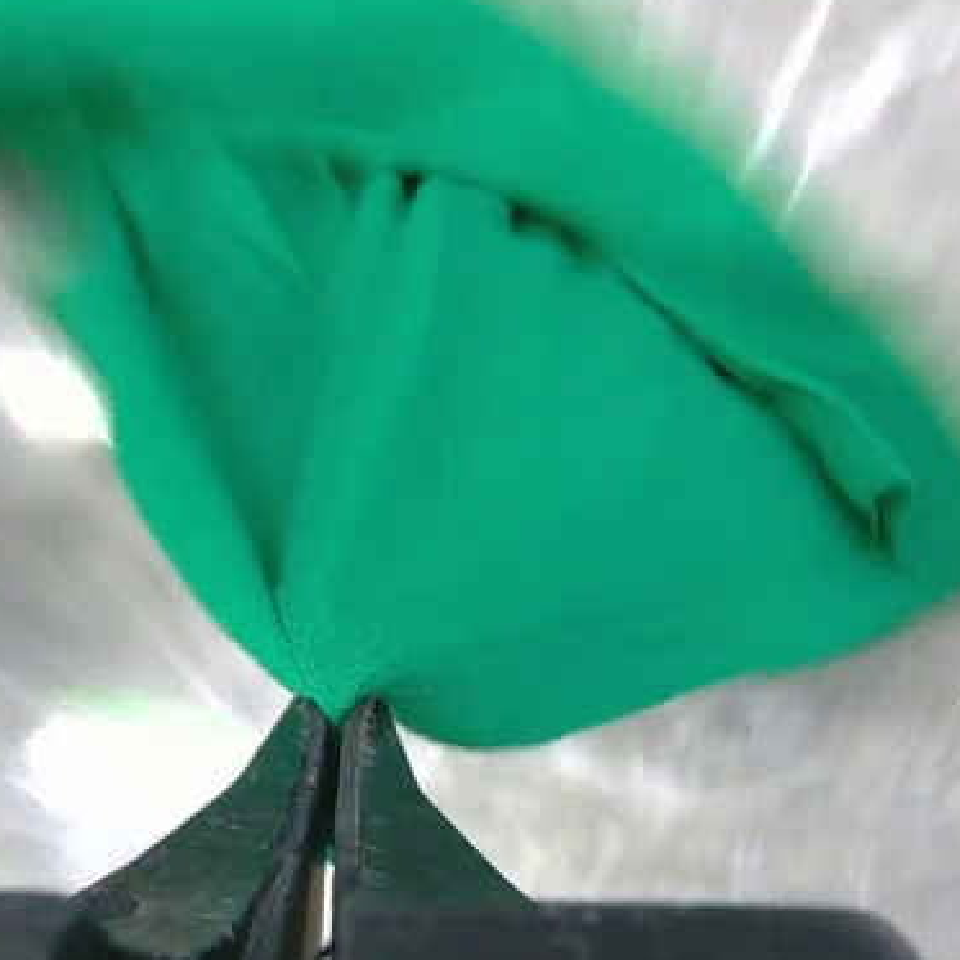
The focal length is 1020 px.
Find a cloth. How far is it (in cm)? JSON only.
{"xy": [505, 433], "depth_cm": 36.3}
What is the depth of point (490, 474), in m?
0.361
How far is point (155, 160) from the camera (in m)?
0.393
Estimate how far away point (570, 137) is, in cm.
36.7
